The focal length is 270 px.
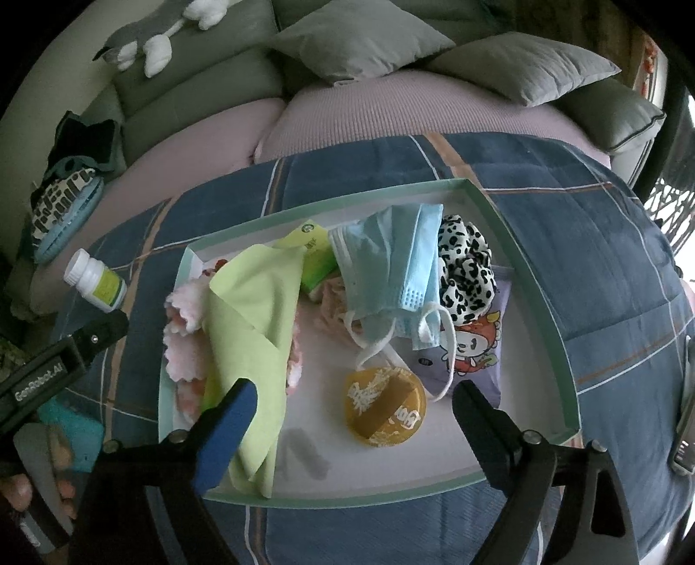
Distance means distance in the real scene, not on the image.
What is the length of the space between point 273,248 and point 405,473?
190 millimetres

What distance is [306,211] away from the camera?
228mm

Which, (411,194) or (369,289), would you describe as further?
(411,194)

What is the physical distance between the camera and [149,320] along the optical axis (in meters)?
0.23

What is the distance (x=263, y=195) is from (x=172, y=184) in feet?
1.01

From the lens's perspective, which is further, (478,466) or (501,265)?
(501,265)

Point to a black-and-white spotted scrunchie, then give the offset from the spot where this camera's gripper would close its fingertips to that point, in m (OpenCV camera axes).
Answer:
(467, 265), offset (0.069, -0.061, 0.021)

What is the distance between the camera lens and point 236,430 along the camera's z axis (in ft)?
0.29

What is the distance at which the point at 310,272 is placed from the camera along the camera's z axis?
192 mm

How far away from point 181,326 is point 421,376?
0.522ft

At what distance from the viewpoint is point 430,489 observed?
0.399ft

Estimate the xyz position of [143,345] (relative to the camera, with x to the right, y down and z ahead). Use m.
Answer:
(-0.225, 0.042, 0.222)

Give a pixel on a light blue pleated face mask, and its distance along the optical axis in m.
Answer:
(391,265), 0.144 m

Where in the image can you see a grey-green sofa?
(183, 87)

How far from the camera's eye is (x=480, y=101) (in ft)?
1.19

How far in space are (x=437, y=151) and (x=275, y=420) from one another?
1.122 ft

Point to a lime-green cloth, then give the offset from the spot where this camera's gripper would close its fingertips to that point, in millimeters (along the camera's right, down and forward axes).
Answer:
(252, 330), offset (-57, -23, 14)

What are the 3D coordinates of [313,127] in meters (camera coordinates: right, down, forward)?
(-0.068, -0.316, 0.392)

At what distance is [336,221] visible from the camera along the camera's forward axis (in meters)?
0.24

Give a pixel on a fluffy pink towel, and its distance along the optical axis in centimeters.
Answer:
[183, 317], 14.5 centimeters

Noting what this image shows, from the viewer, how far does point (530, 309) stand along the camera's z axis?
0.533ft
